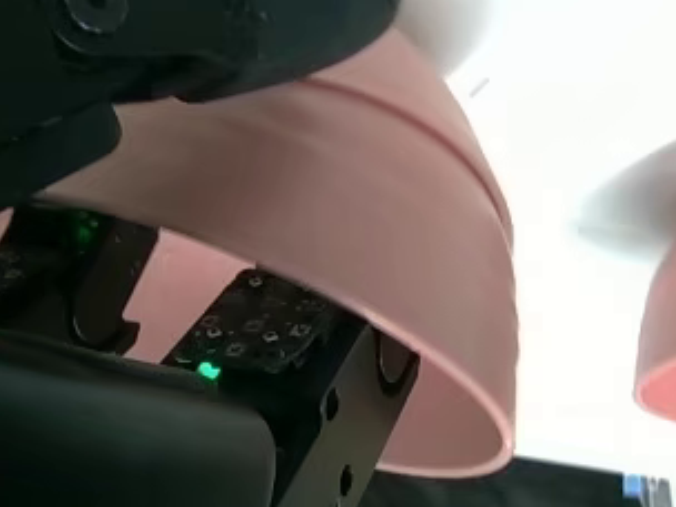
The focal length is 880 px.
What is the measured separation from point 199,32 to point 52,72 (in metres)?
0.019

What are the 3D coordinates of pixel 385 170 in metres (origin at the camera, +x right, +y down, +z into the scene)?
(0.008, -0.013, 0.140)

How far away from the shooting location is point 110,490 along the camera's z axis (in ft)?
0.240

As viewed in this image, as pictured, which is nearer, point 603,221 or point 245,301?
point 245,301

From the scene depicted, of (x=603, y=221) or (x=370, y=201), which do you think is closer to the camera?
(x=370, y=201)

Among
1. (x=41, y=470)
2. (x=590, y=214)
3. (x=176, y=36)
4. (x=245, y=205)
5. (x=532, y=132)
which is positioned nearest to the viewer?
(x=41, y=470)

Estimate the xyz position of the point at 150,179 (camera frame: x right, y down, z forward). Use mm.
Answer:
(-26, -10, 121)

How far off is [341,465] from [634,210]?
20.0cm

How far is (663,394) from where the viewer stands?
0.292 metres

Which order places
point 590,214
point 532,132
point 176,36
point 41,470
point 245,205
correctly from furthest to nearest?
1. point 590,214
2. point 532,132
3. point 245,205
4. point 176,36
5. point 41,470

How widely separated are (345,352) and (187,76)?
0.044m

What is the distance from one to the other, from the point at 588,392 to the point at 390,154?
0.370 metres

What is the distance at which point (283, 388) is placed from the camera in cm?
11.8

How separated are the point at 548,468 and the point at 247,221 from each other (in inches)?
32.69

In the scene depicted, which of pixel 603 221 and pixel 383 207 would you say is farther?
pixel 603 221

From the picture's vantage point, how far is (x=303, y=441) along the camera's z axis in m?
0.114

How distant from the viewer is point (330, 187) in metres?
0.126

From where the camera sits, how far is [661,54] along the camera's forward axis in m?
0.218

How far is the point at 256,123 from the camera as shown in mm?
127

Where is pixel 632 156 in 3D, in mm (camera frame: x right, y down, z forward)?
(88, -29, 264)

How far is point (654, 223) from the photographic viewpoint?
0.301m

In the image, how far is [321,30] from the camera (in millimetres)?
121

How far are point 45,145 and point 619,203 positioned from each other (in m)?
0.232
